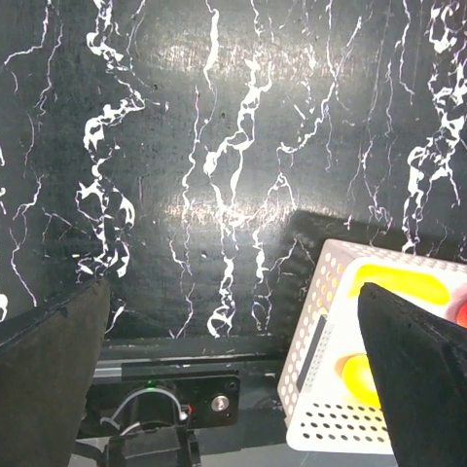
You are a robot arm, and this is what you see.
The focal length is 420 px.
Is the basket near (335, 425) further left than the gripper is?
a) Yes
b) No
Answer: b
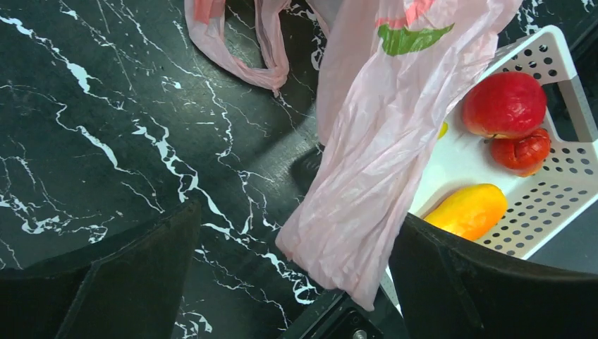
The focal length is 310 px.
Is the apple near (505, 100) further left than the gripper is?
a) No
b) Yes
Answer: a
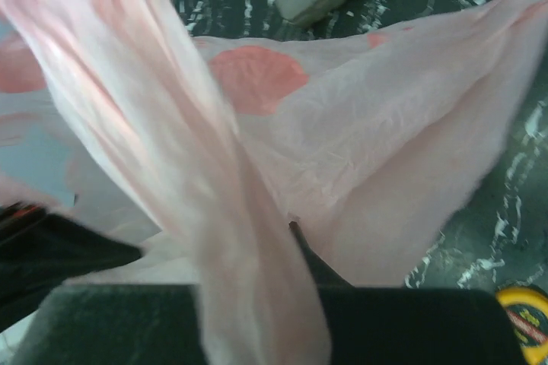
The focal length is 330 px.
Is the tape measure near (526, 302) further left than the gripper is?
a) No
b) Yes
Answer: a
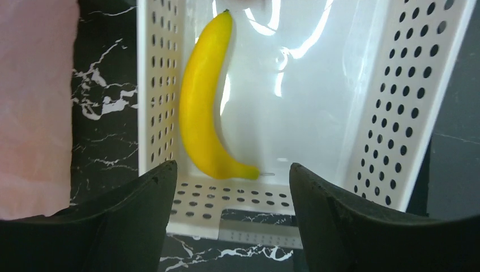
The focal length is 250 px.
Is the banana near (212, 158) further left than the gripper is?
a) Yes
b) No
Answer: a
